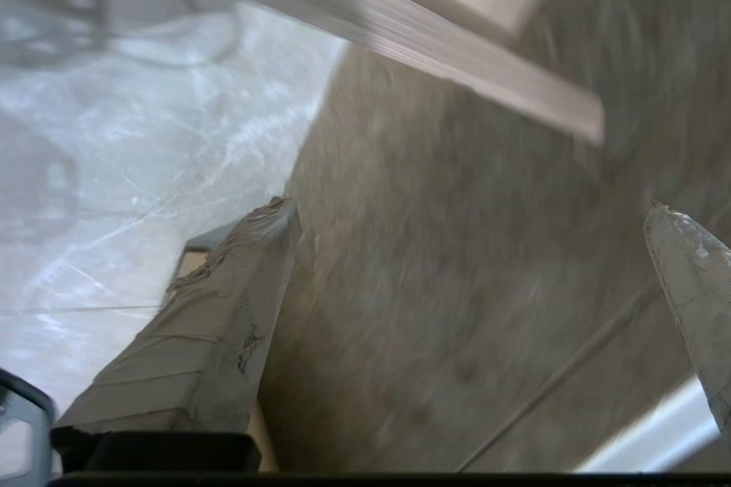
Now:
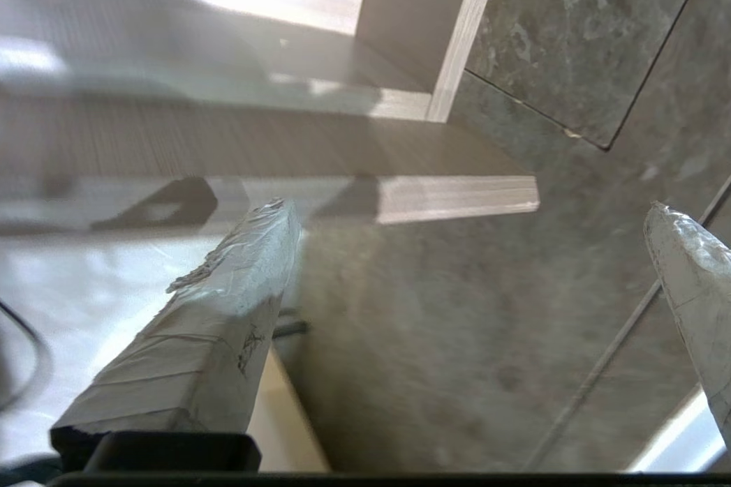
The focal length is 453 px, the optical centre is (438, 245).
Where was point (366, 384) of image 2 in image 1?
[317, 356]
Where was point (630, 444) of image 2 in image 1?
[578, 446]
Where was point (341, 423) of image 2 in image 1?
[282, 391]
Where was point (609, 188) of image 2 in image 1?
[604, 202]
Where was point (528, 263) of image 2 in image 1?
[510, 261]
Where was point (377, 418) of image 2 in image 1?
[322, 392]
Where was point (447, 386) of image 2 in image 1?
[403, 369]
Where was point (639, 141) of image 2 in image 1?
[643, 162]
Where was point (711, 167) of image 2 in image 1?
[706, 199]
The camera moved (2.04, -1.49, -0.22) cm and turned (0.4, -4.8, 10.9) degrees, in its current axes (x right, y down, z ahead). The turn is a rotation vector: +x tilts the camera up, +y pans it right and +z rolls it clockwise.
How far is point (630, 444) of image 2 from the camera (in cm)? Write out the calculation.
Match in image 1: (578, 446)
Lens distortion: small
With the camera's turn undone = (578, 446) rotated by (-0.4, 4.8, -10.9) degrees = (659, 422)
Parallax in x = 659 − 630 = 29 px
Pixels from centre = 659 − 438 = 221 px
Depth = (focal length × move right − pixels from centre × move ahead) ÷ parallax = (453 × 2.04 − 221 × (-0.22)) ÷ 29 = (924.12 − (-48.62)) ÷ 29 = 972.74 ÷ 29 = 33.5 cm
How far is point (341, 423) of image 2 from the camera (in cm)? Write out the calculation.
Match in image 1: (282, 391)
Lens distortion: small
With the camera's turn undone = (282, 391) rotated by (-0.4, 4.8, -10.9) degrees = (353, 414)
Parallax in x = 353 − 341 = 12 px
Pixels from centre = 353 − 438 = -85 px
Depth = (focal length × move right − pixels from centre × move ahead) ÷ parallax = (453 × 2.04 − (-85) × (-0.22)) ÷ 12 = (924.12 − 18.7) ÷ 12 = 905.42 ÷ 12 = 75.5 cm
